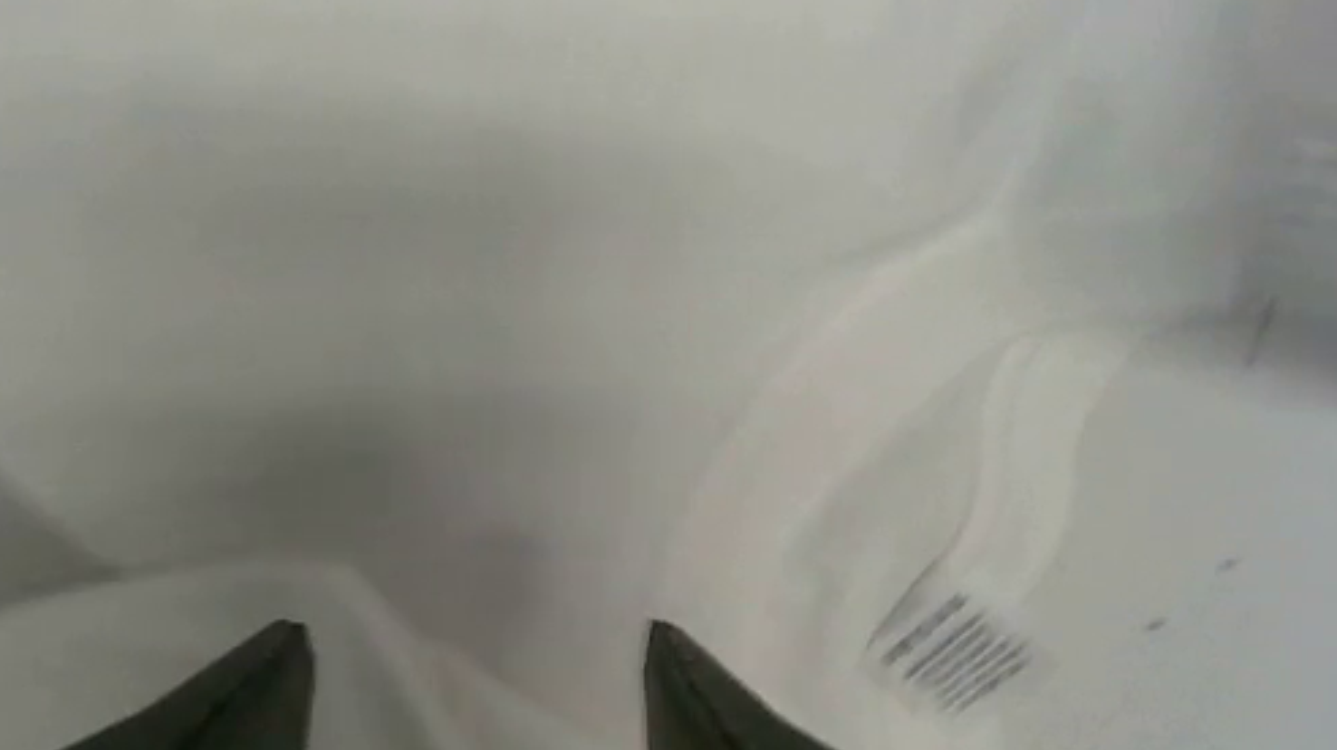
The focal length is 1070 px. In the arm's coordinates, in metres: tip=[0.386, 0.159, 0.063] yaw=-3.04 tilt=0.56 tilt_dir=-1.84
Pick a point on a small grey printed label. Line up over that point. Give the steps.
Small grey printed label: pixel (955, 648)
Going straight down, the gripper lands at: (426, 529)
Gap right in the image ≈ 0.119 m
Gap up in the image ≈ -0.038 m
Image right, in the arm's axes = (cos(yaw), sin(yaw)) = (cos(-3.04), sin(-3.04)) = (-0.995, -0.101)
Image up, in the arm's axes = (-sin(yaw), cos(yaw)) = (0.101, -0.995)
Move = gap right × image right + gap up × image up = 0.119 × (-0.995, -0.101) + (-0.038) × (0.101, -0.995) = (-0.122, 0.026) m
Target = tip + move = (0.386, 0.159) + (-0.122, 0.026) = (0.264, 0.185) m
Length of the move = √((-0.122)² + 0.026²) = 0.125 m
Already lined up (within 0.02 m)? 0.125 ≥ 0.02, so no
